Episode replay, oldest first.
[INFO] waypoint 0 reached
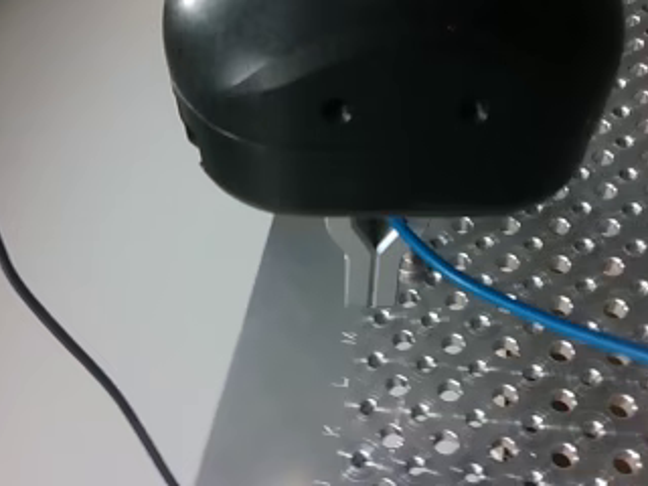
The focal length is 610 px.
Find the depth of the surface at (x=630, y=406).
0.219 m or so.
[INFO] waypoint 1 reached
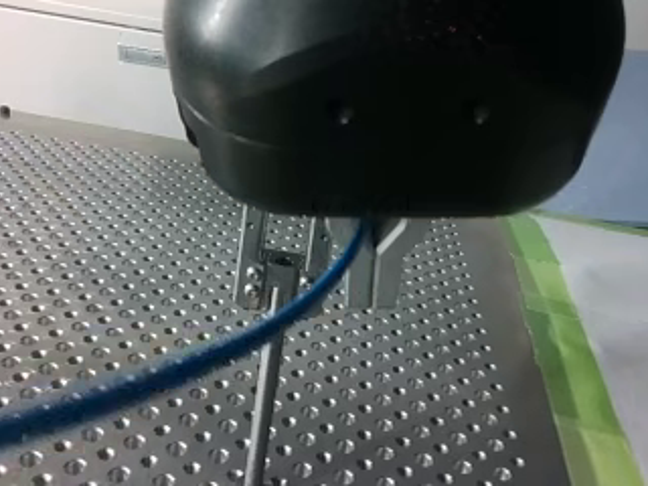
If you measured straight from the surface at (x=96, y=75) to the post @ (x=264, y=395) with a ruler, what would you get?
Roughly 1.018 m in a straight line.
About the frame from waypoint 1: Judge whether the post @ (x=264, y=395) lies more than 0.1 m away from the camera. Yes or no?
Yes
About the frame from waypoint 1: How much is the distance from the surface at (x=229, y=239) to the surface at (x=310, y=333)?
Best guess: 0.135 m.
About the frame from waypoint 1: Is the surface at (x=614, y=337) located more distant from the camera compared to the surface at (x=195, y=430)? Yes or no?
Yes
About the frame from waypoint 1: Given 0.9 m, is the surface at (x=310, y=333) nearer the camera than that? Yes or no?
Yes
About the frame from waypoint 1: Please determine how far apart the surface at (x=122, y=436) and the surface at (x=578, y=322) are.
Estimated: 0.331 m.
